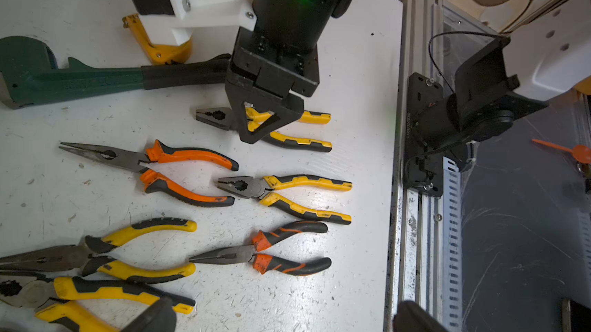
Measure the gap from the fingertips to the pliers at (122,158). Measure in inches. 8.7
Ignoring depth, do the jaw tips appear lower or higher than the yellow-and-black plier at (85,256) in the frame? lower
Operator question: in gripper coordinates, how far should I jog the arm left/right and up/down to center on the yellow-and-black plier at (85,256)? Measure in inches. left 7.1 and down 2.5
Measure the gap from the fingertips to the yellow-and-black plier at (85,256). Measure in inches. 8.4
